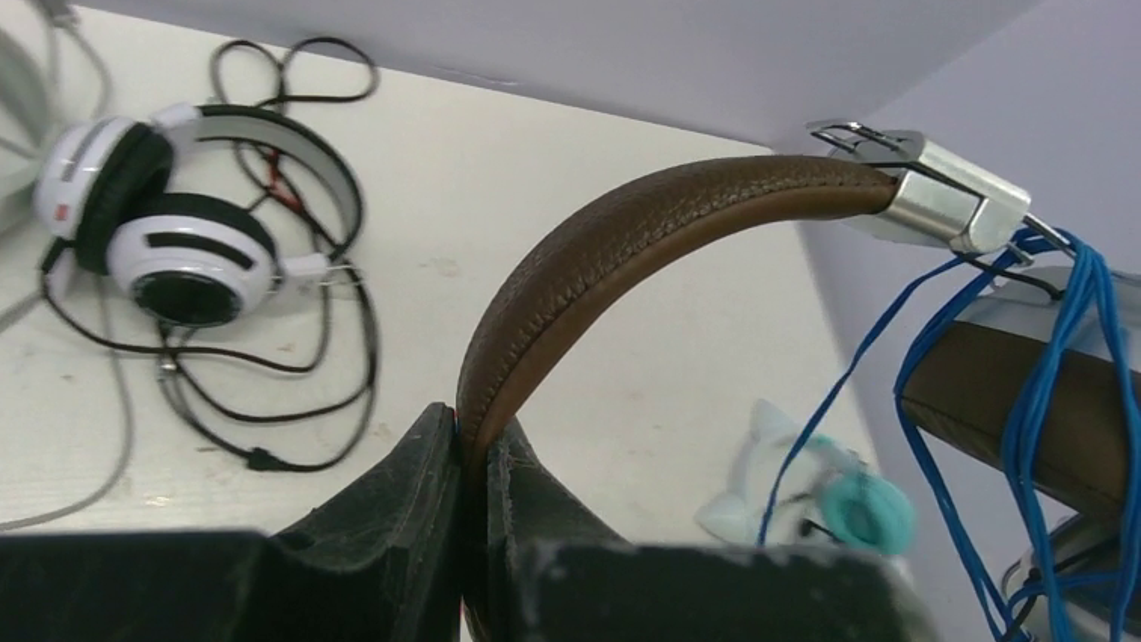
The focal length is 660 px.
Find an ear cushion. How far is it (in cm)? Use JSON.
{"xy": [130, 182], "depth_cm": 38.1}
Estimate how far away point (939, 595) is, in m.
0.74
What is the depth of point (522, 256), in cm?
62.2
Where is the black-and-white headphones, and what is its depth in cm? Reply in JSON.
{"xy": [183, 245], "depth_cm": 38.7}
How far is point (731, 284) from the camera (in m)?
0.74
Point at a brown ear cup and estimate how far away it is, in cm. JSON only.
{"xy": [969, 375], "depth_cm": 14.5}
